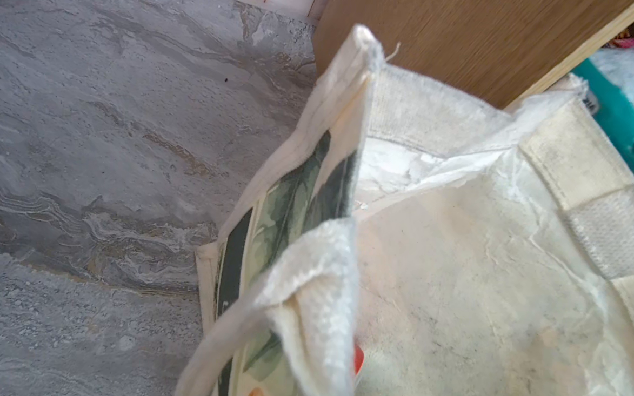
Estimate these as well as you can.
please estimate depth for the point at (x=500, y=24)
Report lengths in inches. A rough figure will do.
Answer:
Depth: 8in.
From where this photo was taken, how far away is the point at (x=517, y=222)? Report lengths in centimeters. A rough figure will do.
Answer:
It's 22cm away.
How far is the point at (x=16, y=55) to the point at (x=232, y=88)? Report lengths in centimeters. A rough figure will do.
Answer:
My estimate is 19cm.
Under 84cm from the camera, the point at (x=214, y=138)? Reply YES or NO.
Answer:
YES
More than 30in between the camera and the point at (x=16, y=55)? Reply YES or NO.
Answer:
NO
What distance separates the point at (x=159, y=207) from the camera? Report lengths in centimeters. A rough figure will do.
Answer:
32cm.
